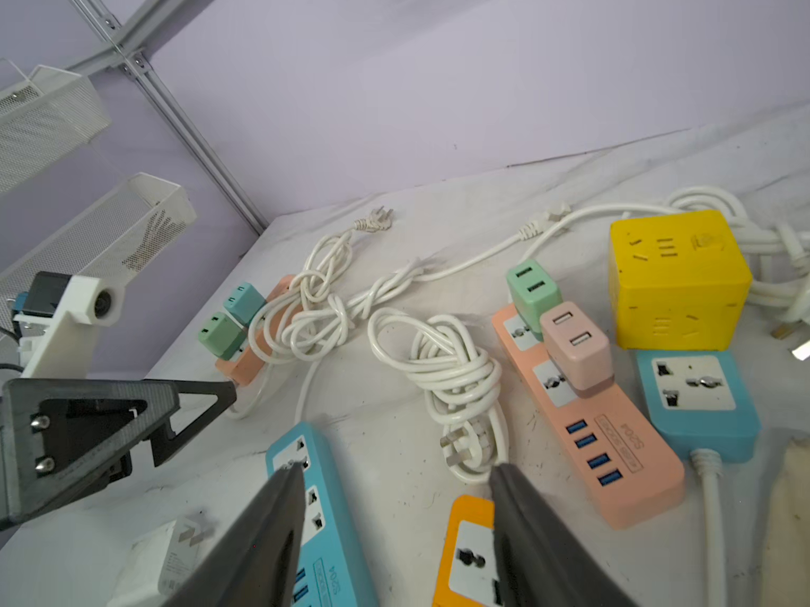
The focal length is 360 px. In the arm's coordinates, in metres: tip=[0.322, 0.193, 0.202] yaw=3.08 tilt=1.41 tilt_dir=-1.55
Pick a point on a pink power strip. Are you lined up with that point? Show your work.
Pink power strip: pixel (605, 444)
Spot straight below the gripper: below the image
Error right in the image ≈ 0.069 m
Error up in the image ≈ 0.072 m
Image right, in the arm's axes = (cos(yaw), sin(yaw)) = (cos(3.08), sin(3.08)) = (-0.998, 0.062)
Image up, in the arm's axes = (-sin(yaw), cos(yaw)) = (-0.062, -0.998)
Move = error right * image right + error up * image up = 0.069 * (-0.998, 0.062) + 0.072 * (-0.062, -0.998) = (-0.073, -0.068) m
New position = tip + move = (0.322, 0.193) + (-0.073, -0.068) = (0.249, 0.125) m
Distance to move = sqrt((-0.073)^2 + (-0.068)^2) = 0.100 m
Lined up (within 0.02 m)? 0.100 >= 0.02, so no
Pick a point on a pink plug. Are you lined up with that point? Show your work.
Pink plug: pixel (574, 345)
Spot straight below the gripper: below the image
Error right in the image ≈ 0.072 m
Error up in the image ≈ 0.106 m
Image right, in the arm's axes = (cos(yaw), sin(yaw)) = (cos(3.08), sin(3.08)) = (-0.998, 0.062)
Image up, in the arm's axes = (-sin(yaw), cos(yaw)) = (-0.062, -0.998)
Move = error right * image right + error up * image up = 0.072 * (-0.998, 0.062) + 0.106 * (-0.062, -0.998) = (-0.078, -0.101) m
New position = tip + move = (0.322, 0.193) + (-0.078, -0.101) = (0.244, 0.092) m
Distance to move = sqrt((-0.078)^2 + (-0.101)^2) = 0.128 m
Lined up (within 0.02 m)? 0.128 >= 0.02, so no
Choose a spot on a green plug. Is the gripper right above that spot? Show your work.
Green plug: pixel (531, 293)
Spot straight below the gripper: below the image
Error right in the image ≈ 0.062 m
Error up in the image ≈ 0.155 m
Image right, in the arm's axes = (cos(yaw), sin(yaw)) = (cos(3.08), sin(3.08)) = (-0.998, 0.062)
Image up, in the arm's axes = (-sin(yaw), cos(yaw)) = (-0.062, -0.998)
Move = error right * image right + error up * image up = 0.062 * (-0.998, 0.062) + 0.155 * (-0.062, -0.998) = (-0.071, -0.151) m
New position = tip + move = (0.322, 0.193) + (-0.071, -0.151) = (0.251, 0.042) m
Distance to move = sqrt((-0.071)^2 + (-0.151)^2) = 0.167 m
Lined up (within 0.02 m)? 0.167 >= 0.02, so no
